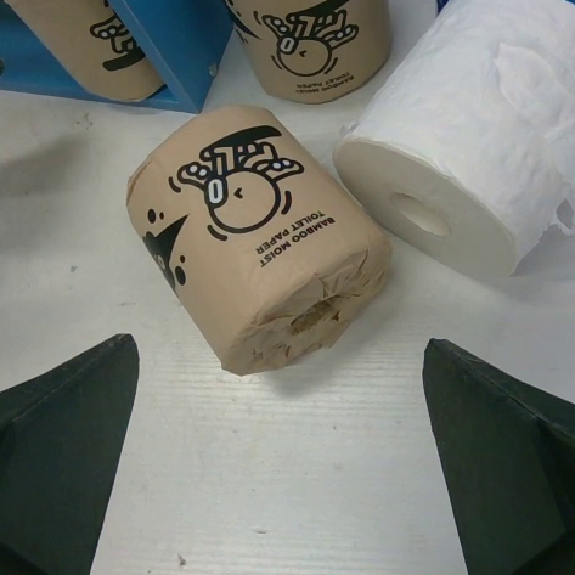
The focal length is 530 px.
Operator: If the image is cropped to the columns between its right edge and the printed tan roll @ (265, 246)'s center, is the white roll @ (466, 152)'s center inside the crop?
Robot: Yes.
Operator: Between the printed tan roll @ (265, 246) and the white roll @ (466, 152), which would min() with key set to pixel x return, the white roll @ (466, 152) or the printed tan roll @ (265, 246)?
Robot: The printed tan roll.
